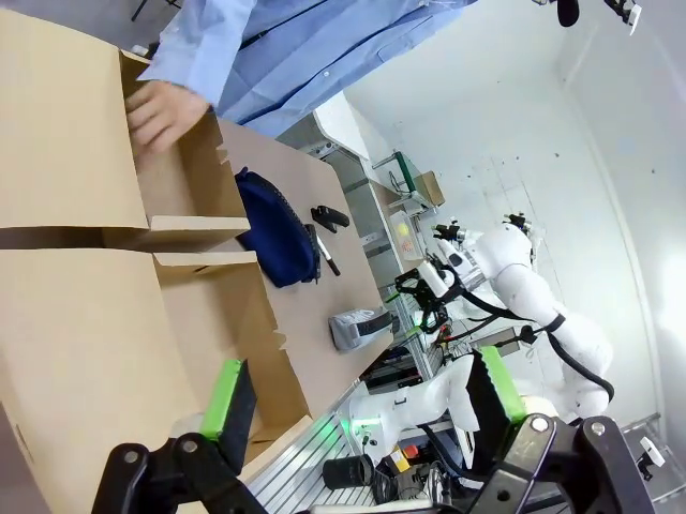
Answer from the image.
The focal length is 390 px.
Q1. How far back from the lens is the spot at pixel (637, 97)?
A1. 207.3 centimetres

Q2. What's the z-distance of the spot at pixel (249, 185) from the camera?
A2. 62.1 centimetres

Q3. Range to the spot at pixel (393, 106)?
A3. 299.8 centimetres

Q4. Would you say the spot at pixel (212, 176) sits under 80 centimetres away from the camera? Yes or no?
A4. yes

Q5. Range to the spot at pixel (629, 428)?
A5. 265.8 centimetres

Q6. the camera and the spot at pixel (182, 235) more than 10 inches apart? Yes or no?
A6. yes

